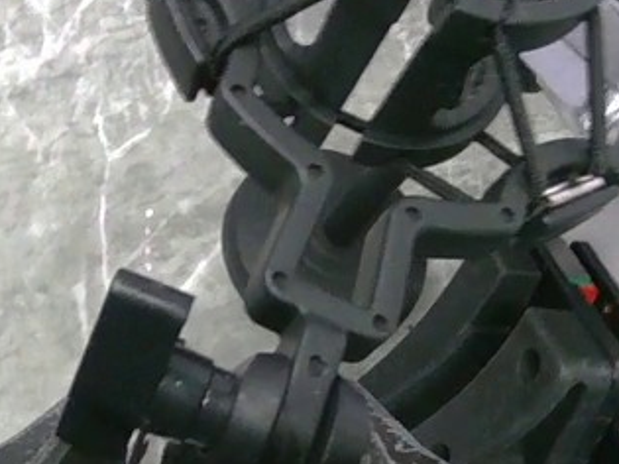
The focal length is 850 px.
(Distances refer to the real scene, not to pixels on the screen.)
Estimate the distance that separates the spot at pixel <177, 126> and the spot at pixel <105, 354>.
0.351 meters.

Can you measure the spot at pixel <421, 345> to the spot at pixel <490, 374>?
0.033 meters.

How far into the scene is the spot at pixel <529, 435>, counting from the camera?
0.180 meters.

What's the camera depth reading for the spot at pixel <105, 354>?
0.111 meters.

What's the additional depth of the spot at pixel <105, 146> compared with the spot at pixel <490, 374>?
0.240 meters.

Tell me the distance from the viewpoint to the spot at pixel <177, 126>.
0.452 meters.

